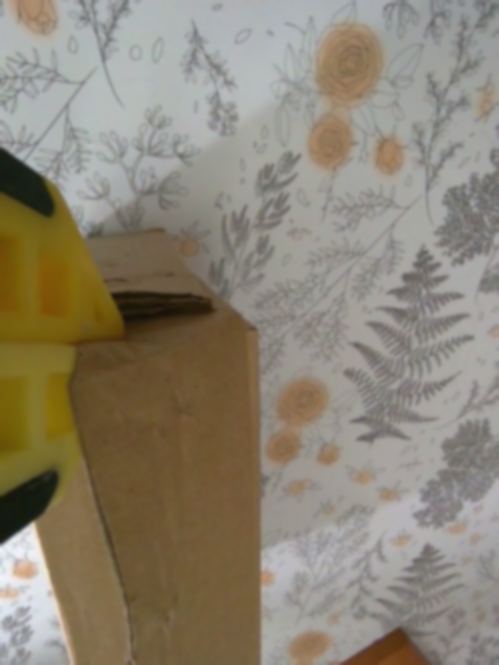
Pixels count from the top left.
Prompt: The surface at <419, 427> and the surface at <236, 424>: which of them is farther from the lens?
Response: the surface at <419, 427>

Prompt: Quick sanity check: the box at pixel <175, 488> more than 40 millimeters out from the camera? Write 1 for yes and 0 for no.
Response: 1

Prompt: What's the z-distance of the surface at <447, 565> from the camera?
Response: 404 millimeters

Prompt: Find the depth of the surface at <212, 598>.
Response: 115 millimeters

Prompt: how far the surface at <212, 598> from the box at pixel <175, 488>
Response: 44 millimeters

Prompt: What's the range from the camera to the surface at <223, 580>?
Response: 117 millimeters

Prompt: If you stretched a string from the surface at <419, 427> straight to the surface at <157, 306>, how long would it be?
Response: 290 millimeters

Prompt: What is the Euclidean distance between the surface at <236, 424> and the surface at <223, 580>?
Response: 50 millimeters

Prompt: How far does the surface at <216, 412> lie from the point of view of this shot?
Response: 99 millimeters

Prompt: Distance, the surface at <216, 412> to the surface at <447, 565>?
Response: 427 millimeters

